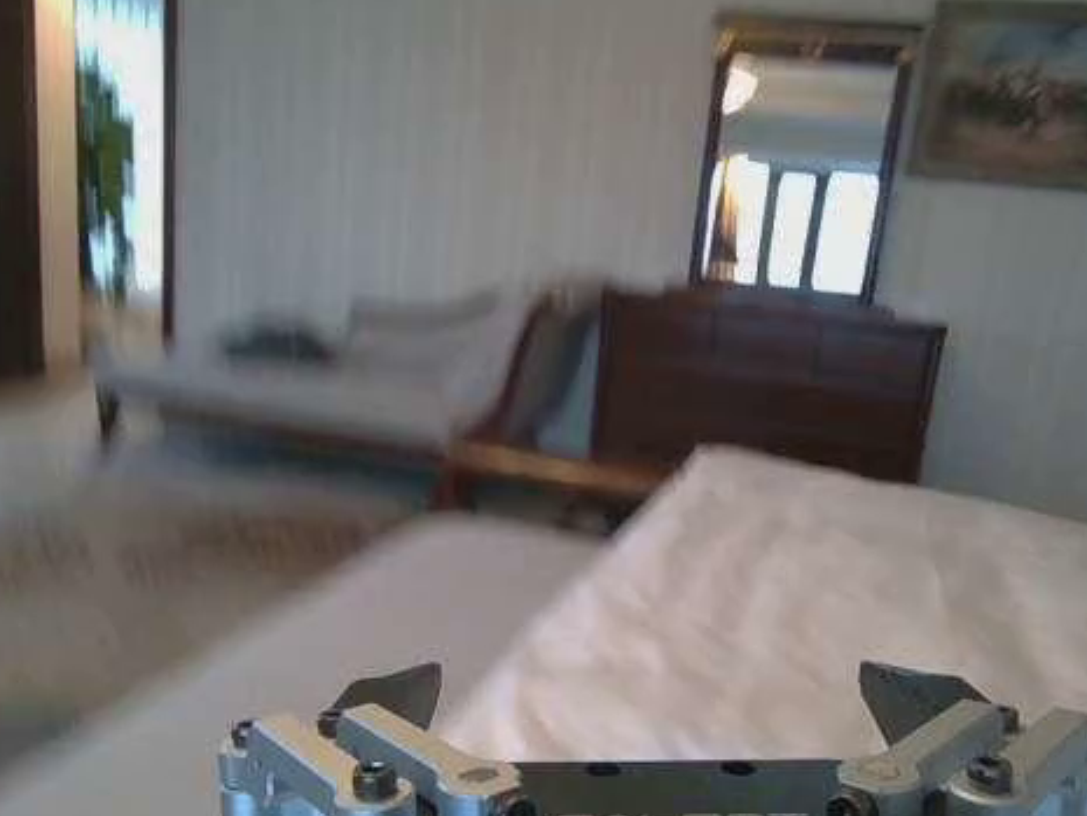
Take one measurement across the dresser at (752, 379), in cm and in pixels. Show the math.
True size ≈ 113.2 cm
Edge pixels: (599, 369), (933, 391)
Size in the image = √((933 − 599)² + (391 − 369)²) = 335 px
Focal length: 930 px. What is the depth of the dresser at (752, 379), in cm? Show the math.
Depth = focal length × true size ÷ size in the image = 930 × 113.2 ÷ 335 = 314.3 cm
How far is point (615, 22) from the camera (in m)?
3.482
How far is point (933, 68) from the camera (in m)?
3.258
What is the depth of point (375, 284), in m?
3.899
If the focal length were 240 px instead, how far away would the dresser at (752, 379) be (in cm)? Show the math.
Depth = focal length × true size ÷ size in the image = 240 × 113.2 ÷ 335 = 81.1 cm
